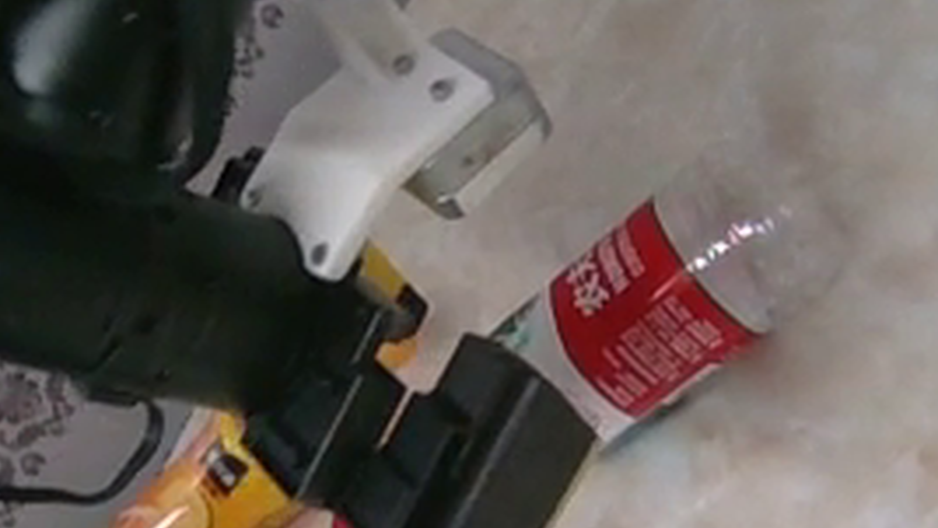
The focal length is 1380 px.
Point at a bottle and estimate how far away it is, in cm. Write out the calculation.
Location: (733, 250)
Opposite edges: (619, 222), (731, 357)
Span in the image = √((731 − 619)² + (357 − 222)²) = 175 px
True span ≈ 6.0 cm
Distance = focal length × true span / span in the image = 1380 × 6.0 / 175 = 47.3 cm
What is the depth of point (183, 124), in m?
0.316
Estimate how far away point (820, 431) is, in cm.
46.6
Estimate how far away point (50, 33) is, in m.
0.289
